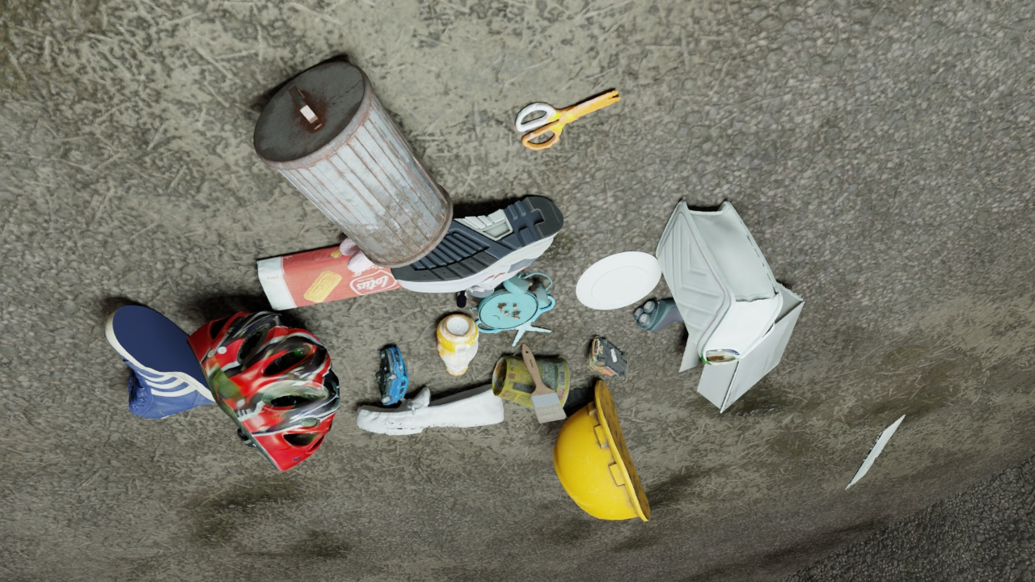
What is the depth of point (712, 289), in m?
0.97
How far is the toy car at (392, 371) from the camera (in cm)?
116.7
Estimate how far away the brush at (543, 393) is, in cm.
117.6
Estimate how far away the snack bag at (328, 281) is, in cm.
97.1
